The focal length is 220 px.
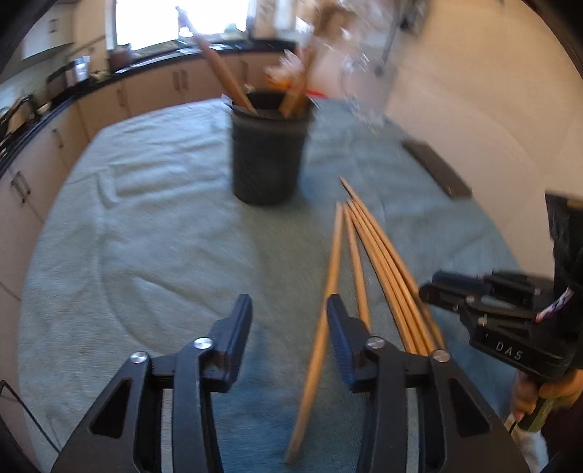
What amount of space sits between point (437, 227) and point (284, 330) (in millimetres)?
228

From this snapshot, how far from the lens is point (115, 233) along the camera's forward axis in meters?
0.18

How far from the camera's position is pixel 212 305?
15.9cm

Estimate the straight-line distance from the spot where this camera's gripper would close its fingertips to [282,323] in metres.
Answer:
0.04

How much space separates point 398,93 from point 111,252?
2.544 feet

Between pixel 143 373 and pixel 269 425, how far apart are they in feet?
0.33

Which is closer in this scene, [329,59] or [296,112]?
[296,112]

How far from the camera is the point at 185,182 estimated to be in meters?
0.24

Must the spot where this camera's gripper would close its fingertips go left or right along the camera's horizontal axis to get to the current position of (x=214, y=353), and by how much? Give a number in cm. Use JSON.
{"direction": "left", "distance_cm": 2.8}

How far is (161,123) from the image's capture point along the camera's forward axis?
1.120 ft

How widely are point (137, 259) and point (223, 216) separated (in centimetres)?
9.5

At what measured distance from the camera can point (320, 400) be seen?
4.89 inches

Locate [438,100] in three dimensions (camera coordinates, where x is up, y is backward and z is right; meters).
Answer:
(0.369, -0.398, 0.387)

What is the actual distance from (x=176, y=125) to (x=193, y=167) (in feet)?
0.54

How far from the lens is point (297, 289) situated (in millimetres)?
176

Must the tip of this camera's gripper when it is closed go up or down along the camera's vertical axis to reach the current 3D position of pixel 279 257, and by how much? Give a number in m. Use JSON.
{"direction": "up", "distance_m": 0.022}

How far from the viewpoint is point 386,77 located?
346 mm

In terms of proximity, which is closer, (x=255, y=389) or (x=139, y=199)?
(x=255, y=389)

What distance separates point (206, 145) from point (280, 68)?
40.72 inches

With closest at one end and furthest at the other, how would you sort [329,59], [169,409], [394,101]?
[169,409] → [394,101] → [329,59]

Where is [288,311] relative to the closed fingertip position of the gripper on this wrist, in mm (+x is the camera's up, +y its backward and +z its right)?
(-17, -33, -1)

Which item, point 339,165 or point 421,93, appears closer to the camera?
point 339,165

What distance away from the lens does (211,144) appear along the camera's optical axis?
29.3 centimetres

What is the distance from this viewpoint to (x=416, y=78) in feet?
1.41

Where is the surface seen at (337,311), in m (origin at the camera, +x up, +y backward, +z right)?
(-0.034, -0.104, 0.023)

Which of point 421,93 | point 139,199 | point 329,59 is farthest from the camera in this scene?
point 329,59

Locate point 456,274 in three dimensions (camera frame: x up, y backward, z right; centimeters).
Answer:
(-2.9, -15.8, 14.9)
